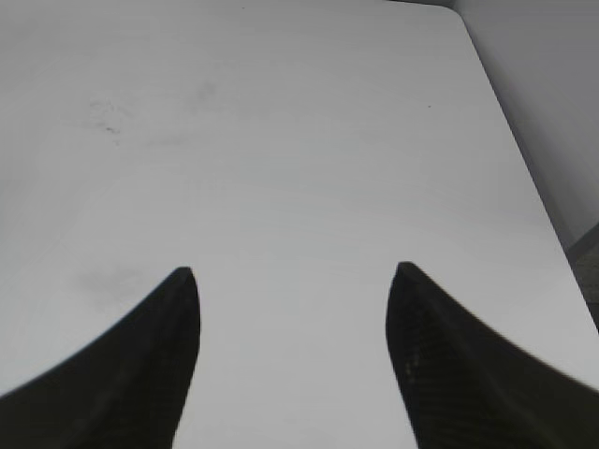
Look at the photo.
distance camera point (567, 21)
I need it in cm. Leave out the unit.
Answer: 46.4
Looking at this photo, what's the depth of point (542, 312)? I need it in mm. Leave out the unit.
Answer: 364
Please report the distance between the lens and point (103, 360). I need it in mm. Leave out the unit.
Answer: 77
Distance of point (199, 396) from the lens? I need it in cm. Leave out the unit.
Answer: 29.8
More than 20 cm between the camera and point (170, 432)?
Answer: No
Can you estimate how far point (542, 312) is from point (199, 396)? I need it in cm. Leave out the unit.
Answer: 26.6
